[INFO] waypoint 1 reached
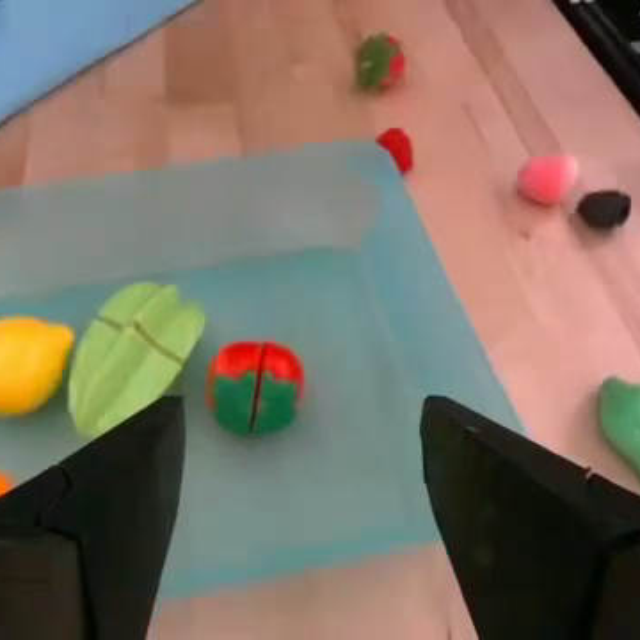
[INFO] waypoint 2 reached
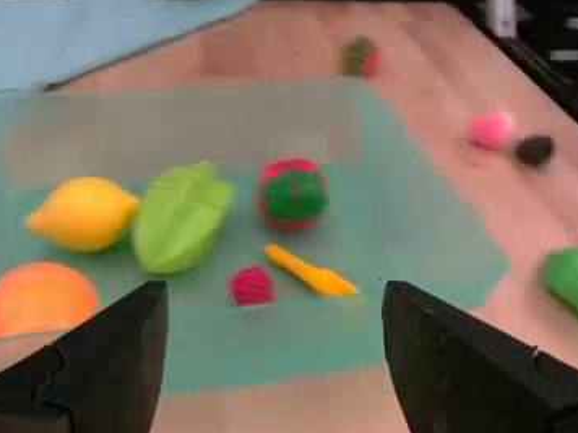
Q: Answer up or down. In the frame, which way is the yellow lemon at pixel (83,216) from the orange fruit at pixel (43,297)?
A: up
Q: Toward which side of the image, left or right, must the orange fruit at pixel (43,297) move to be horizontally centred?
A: right
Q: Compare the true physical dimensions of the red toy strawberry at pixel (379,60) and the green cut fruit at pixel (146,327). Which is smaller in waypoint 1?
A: red toy strawberry
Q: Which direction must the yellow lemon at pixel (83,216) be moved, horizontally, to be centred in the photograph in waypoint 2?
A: right
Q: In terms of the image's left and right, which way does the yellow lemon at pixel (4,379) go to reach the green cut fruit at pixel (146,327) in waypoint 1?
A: right
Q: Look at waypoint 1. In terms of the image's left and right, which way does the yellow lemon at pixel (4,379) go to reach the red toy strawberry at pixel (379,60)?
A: right
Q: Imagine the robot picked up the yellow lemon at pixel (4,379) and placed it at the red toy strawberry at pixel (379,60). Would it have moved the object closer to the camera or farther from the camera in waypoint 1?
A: farther
